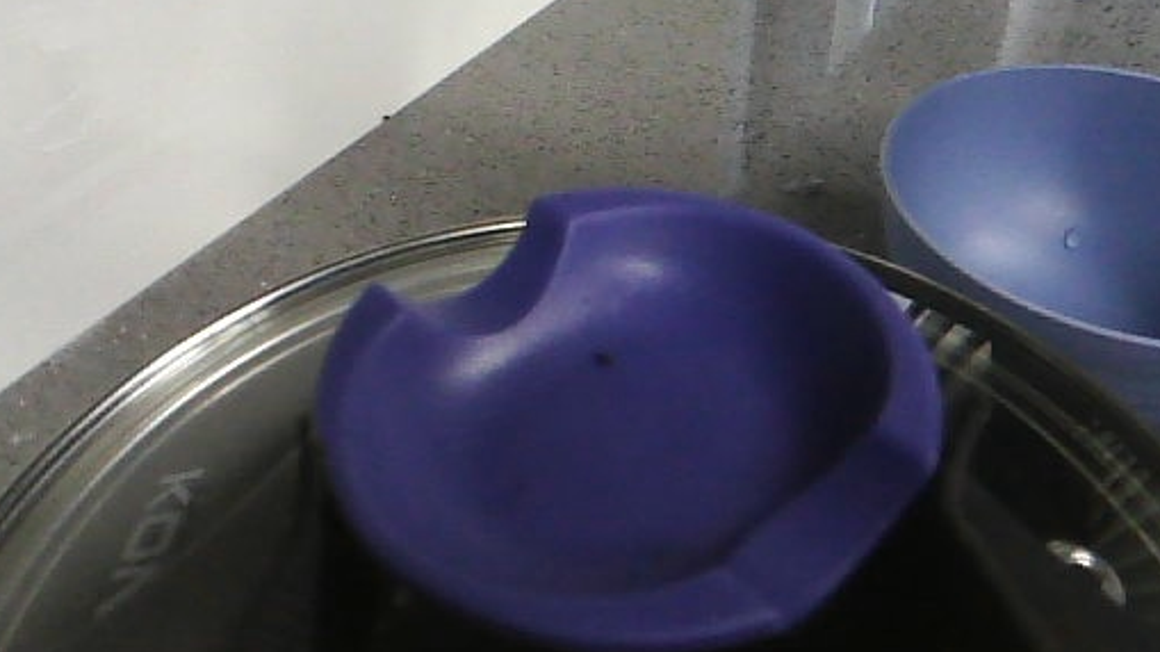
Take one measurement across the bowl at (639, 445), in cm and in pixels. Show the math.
Actual span ≈ 5.9 cm
Edge pixels: (317, 422), (940, 422)
Span in the image = 940 - 317 = 623 px
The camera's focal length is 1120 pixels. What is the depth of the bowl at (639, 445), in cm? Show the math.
Distance from the camera = focal length × actual span / span in the image = 1120 × 5.9 / 623 = 10.6 cm
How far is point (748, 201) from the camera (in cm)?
45.1
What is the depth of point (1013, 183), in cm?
41.1
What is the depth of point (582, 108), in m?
0.505
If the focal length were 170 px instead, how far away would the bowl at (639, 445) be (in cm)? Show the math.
Distance from the camera = focal length × actual span / span in the image = 170 × 5.9 / 623 = 1.6 cm
